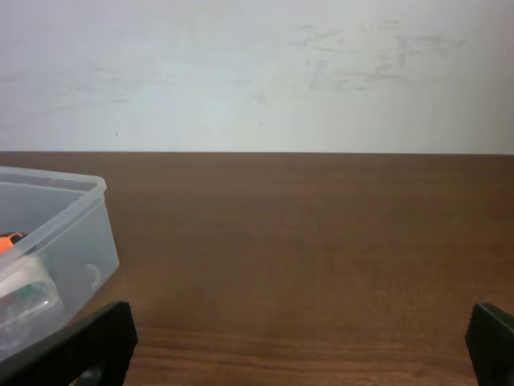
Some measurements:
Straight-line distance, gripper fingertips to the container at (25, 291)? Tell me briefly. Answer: That's about 261 mm.
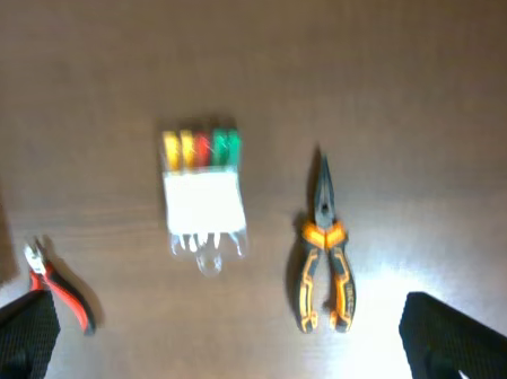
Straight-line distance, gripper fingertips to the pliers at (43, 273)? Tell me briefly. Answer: That's about 332 mm.
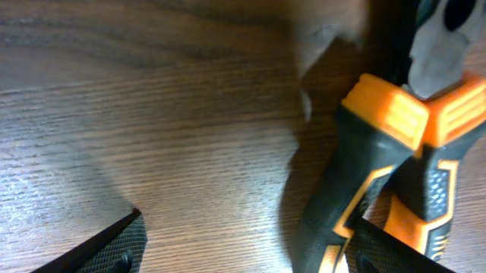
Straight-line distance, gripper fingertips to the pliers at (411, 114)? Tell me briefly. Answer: That's about 68 mm.
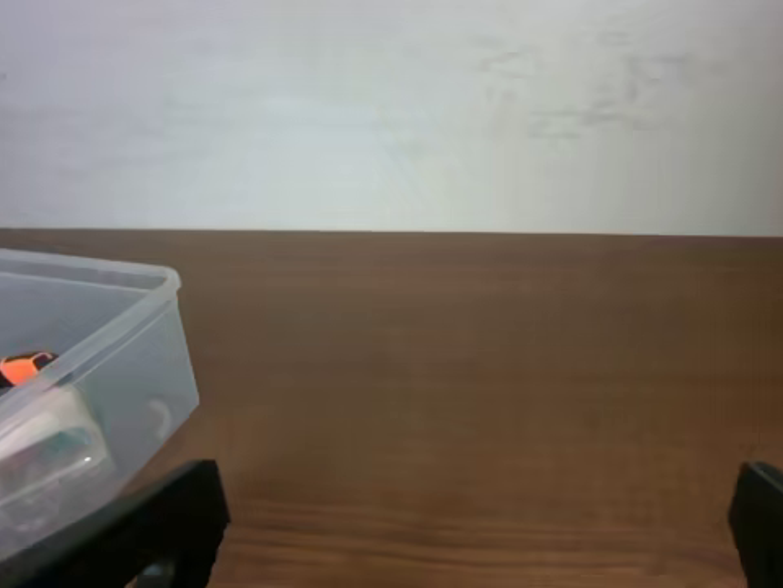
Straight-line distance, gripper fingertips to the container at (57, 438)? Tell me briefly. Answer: That's about 260 mm.
